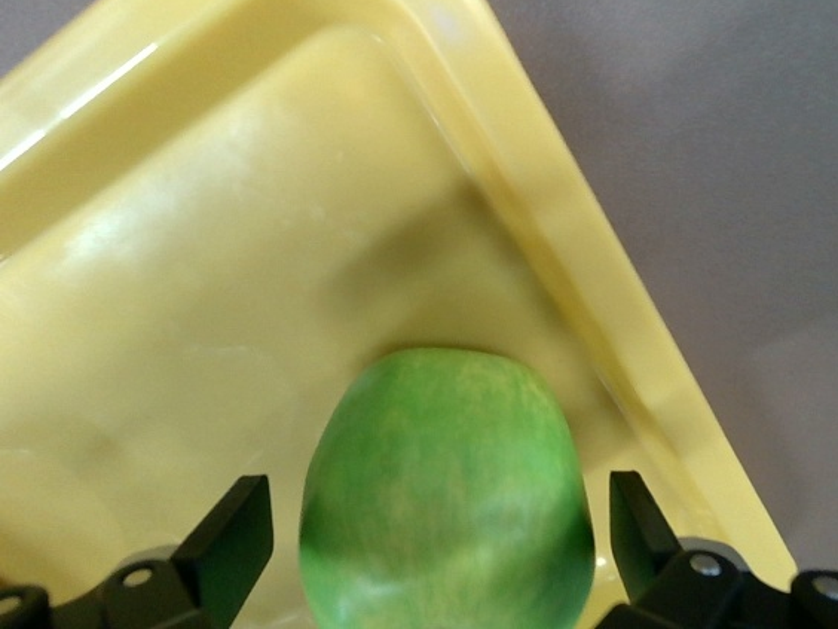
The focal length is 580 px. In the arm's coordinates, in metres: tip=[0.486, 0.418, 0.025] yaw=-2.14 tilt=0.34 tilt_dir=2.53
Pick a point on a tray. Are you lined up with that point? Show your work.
Tray: at (288, 167)
Where the gripper would land: (445, 417)
Error right in the image: about -0.037 m
Error up in the image: about 0.086 m
Image right, in the arm's axes = (cos(yaw), sin(yaw)) = (cos(-2.14), sin(-2.14)) = (-0.539, -0.842)
Image up, in the arm's axes = (-sin(yaw), cos(yaw)) = (0.842, -0.539)
Move = error right * image right + error up * image up = -0.037 * (-0.539, -0.842) + 0.086 * (0.842, -0.539) = (0.092, -0.015) m
Target = tip + move = (0.486, 0.418) + (0.092, -0.015) = (0.578, 0.403) m
Distance to move = sqrt(0.092^2 + (-0.015)^2) = 0.093 m
Lined up (within 0.02 m)? 0.093 >= 0.02, so no
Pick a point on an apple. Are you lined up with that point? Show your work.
Apple: at (443, 518)
Where the gripper would land: (445, 417)
Error right in the image: about 0.003 m
Error up in the image: about 0.025 m, after correcting for the viewing angle (in raw pixels, the point is below the landing spot)
Image right, in the arm's axes = (cos(yaw), sin(yaw)) = (cos(-2.14), sin(-2.14)) = (-0.539, -0.842)
Image up, in the arm's axes = (-sin(yaw), cos(yaw)) = (0.842, -0.539)
Move = error right * image right + error up * image up = 0.003 * (-0.539, -0.842) + 0.025 * (0.842, -0.539) = (0.019, -0.016) m
Target = tip + move = (0.486, 0.418) + (0.019, -0.016) = (0.505, 0.402) m
Distance to move = sqrt(0.019^2 + (-0.016)^2) = 0.025 m
Lined up (within 0.02 m)? 0.025 >= 0.02, so no
